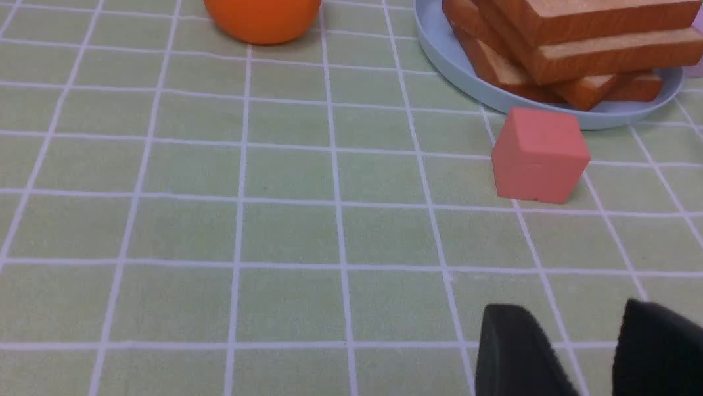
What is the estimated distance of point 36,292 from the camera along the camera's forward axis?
0.765ft

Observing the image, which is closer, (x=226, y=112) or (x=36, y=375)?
(x=36, y=375)

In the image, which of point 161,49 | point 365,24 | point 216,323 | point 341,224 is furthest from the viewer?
point 365,24

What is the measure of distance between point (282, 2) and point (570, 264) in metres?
0.215

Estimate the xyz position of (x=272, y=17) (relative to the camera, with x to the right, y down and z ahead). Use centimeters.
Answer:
(-4.7, -10.7, 35.2)

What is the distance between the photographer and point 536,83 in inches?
14.45

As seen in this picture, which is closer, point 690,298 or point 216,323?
point 216,323

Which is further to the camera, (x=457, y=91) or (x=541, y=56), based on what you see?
(x=457, y=91)

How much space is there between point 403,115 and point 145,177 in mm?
149

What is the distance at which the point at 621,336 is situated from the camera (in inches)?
4.45

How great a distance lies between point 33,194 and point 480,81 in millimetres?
249

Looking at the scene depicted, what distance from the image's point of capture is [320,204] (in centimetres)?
28.9

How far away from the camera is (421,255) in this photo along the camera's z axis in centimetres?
27.7

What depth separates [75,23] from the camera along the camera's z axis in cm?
35.9

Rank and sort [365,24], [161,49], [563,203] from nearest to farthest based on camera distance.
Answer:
1. [563,203]
2. [161,49]
3. [365,24]

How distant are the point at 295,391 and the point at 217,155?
0.131 m

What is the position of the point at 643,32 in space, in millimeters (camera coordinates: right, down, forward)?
(171, -97, 352)

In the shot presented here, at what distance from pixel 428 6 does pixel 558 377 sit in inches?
14.45

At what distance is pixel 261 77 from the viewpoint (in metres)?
0.352

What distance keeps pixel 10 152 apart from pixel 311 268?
0.154 m

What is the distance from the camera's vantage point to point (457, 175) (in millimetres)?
319

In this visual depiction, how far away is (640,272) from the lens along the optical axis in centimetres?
29.2

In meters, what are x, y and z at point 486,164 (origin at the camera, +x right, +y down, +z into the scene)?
(0.075, -0.018, 0.330)
